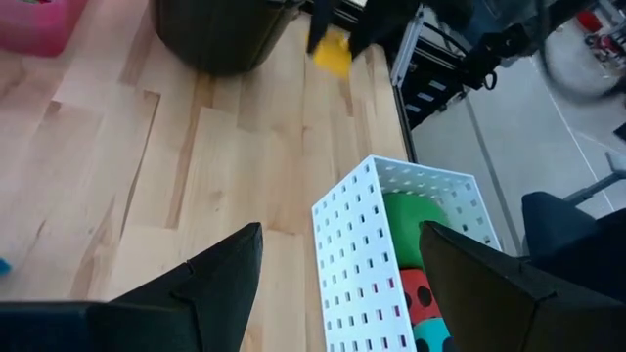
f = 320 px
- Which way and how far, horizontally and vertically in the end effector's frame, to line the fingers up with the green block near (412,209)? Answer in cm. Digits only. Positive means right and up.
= [9.0, -8.8]
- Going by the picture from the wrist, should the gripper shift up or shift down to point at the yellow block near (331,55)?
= up
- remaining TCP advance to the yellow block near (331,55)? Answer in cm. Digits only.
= 20.5
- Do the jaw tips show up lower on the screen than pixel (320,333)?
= no
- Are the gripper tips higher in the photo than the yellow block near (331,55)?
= no
